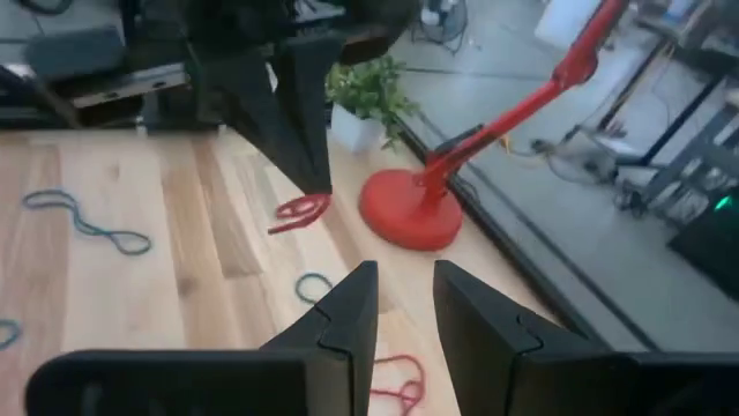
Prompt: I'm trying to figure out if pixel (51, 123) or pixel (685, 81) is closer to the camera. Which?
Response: Pixel (51, 123)

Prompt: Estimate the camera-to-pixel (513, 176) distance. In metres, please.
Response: 2.51 m

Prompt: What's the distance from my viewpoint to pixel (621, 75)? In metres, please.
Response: 3.33 m

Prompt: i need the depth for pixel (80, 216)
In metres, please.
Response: 0.39 m

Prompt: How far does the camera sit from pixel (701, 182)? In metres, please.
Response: 2.41 m

